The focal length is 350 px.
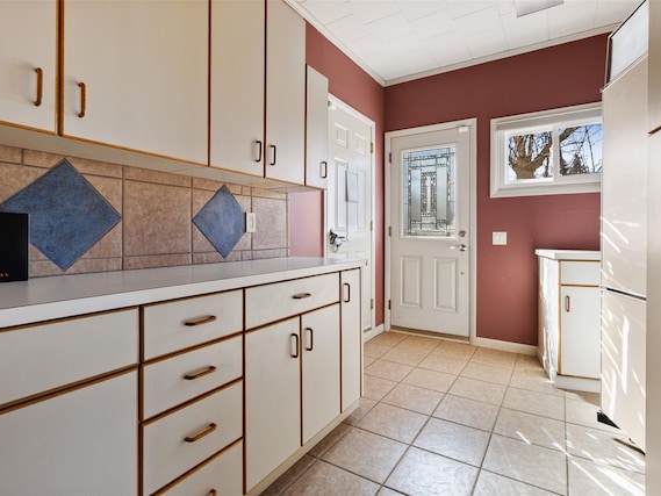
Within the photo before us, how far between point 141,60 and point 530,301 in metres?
3.32

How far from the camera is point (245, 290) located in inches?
51.0

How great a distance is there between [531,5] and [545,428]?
9.33ft

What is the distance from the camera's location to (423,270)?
366 cm

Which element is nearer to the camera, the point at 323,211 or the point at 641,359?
the point at 641,359

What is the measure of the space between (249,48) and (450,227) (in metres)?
2.56

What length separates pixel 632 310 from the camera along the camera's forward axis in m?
1.69

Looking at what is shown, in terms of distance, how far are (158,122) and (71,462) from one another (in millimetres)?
1099

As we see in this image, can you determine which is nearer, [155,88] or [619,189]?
[155,88]

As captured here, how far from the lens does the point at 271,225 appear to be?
2.31 metres

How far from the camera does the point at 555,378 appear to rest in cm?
249

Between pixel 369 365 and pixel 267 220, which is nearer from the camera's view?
pixel 267 220

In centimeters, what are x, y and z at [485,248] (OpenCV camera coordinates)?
(149, 0, 335)

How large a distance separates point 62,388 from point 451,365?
2.73 m

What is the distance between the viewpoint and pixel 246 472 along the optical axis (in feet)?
4.28

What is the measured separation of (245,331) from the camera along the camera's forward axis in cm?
130

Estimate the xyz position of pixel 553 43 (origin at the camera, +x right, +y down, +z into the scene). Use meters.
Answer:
(1.93, -1.76, 3.00)

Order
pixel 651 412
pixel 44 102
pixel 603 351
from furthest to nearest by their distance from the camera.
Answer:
1. pixel 603 351
2. pixel 44 102
3. pixel 651 412

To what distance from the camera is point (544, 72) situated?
3077 millimetres

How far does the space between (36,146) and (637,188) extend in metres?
2.53

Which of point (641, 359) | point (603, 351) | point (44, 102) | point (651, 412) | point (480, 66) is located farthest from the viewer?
point (480, 66)

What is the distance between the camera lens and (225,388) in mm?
1225

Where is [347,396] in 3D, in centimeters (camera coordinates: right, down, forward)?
(10, 82, 192)
